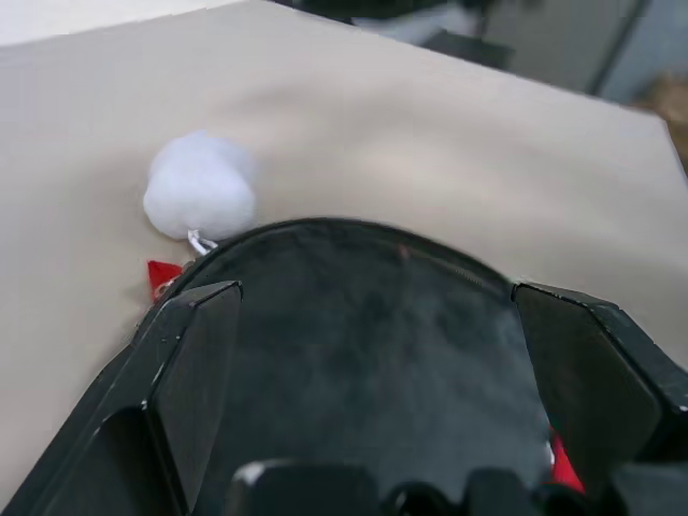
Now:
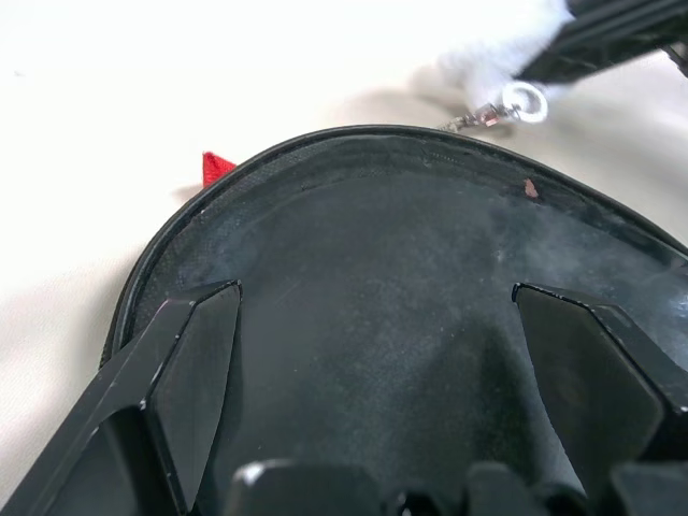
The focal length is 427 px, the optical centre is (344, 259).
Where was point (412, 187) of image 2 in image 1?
[320, 255]
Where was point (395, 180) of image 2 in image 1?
[307, 251]
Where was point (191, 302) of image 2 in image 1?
on the gripper
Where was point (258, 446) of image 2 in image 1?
[241, 451]
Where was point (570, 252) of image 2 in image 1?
[437, 284]
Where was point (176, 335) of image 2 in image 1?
on the gripper
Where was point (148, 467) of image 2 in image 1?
on the gripper
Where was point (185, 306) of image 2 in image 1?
on the gripper
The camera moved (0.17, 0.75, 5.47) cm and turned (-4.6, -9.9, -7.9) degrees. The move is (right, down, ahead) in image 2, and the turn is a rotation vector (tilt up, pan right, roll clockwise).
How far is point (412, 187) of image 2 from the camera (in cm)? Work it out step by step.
In image 1: (320, 255)
Lens distortion: small
Without the rotation = (320, 255) rotated by (4.6, 9.9, 7.9) degrees = (397, 222)
Shift in y = 222 - 187 = 35 px
Pixels from centre = 222 - 259 = -37 px
Depth = (focal length * move down - pixels from centre * move ahead) / shift = (427 * 0.75 - (-37) * 5.47) / 35 = (320.25 - (-202.39)) / 35 = 522.64 / 35 = 14.9 cm
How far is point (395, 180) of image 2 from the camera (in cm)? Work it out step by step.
In image 1: (307, 251)
Lens distortion: small
Without the rotation = (307, 251) rotated by (4.6, 9.9, 7.9) degrees = (385, 217)
Shift in y = 217 - 180 = 37 px
Pixels from centre = 217 - 259 = -42 px
Depth = (focal length * move down - pixels from centre * move ahead) / shift = (427 * 0.75 - (-42) * 5.47) / 37 = (320.25 - (-229.74)) / 37 = 549.99 / 37 = 14.9 cm
